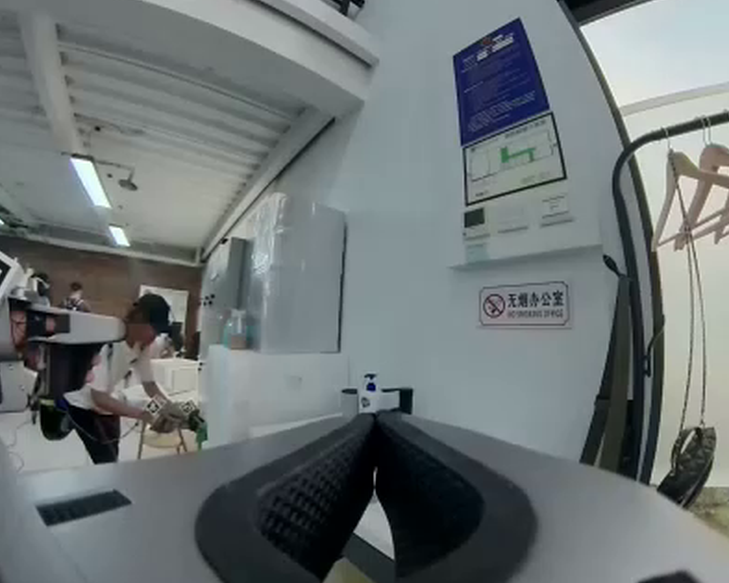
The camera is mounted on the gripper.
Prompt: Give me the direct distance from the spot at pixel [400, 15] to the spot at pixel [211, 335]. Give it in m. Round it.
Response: Taking depth into account, the spot at pixel [400, 15] and the spot at pixel [211, 335] are 2.2 metres apart.

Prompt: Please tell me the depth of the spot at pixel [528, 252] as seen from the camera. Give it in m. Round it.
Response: From the lens, the spot at pixel [528, 252] is about 0.6 metres away.

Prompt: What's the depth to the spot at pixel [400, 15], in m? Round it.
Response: In this image, the depth of the spot at pixel [400, 15] is roughly 1.2 metres.

